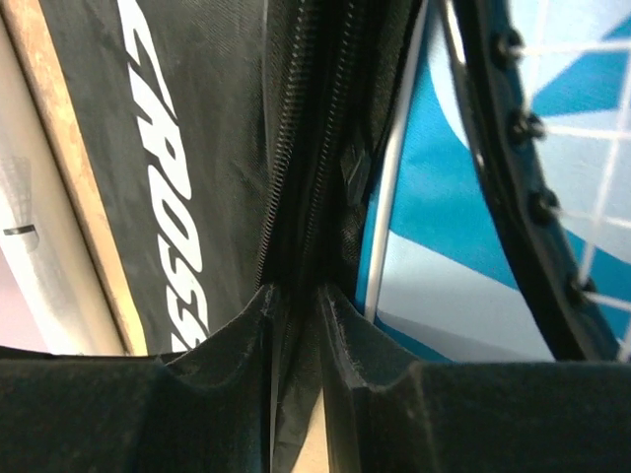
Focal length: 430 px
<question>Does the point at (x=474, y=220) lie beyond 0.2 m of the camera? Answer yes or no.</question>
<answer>No.</answer>
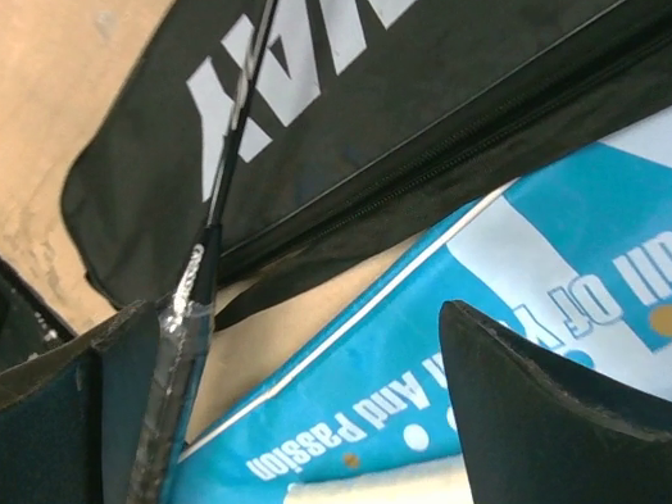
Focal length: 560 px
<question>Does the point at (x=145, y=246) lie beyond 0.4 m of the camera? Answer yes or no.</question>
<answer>No.</answer>
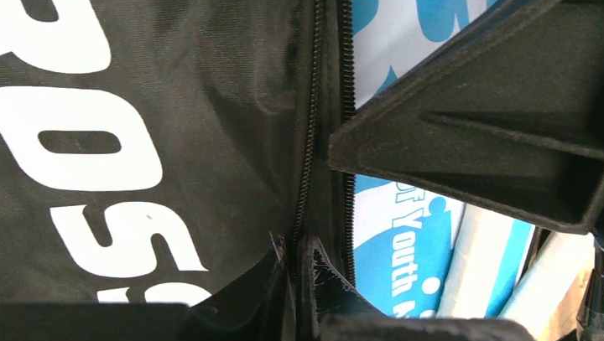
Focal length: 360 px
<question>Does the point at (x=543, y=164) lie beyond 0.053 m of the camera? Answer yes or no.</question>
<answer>Yes.</answer>
